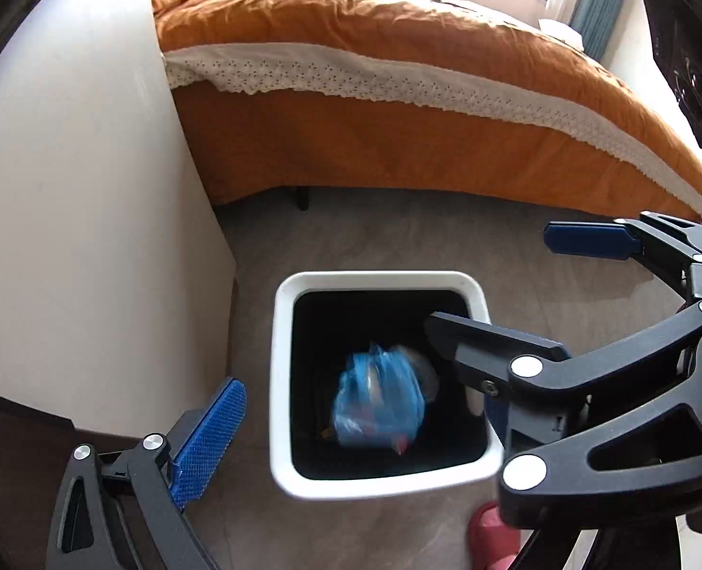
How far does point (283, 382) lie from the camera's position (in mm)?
230

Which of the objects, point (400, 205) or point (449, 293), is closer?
point (449, 293)

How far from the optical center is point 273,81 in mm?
345

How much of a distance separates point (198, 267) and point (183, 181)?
4.58 inches

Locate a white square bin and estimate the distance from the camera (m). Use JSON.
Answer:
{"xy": [281, 363], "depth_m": 0.238}

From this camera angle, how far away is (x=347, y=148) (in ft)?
1.62

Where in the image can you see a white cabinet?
(89, 220)

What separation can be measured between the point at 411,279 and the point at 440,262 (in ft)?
1.33

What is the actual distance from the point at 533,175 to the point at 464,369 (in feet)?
2.15

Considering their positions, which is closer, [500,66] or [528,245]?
[500,66]

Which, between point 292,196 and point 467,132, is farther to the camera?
point 292,196

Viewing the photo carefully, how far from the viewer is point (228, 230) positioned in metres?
0.68

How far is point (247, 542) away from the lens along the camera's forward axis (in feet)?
1.13

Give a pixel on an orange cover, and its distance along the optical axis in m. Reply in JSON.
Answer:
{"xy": [408, 78], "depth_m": 0.360}

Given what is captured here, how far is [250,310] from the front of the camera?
0.57 meters

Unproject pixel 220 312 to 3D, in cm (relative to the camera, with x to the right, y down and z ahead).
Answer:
(-20.8, 4.1, 43.4)

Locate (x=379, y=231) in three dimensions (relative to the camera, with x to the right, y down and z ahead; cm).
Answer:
(6.7, -12.9, 69.5)

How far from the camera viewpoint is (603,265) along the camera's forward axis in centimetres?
71.4

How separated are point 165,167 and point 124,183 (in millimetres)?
79

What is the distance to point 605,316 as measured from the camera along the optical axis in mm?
617

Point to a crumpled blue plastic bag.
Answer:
(377,402)
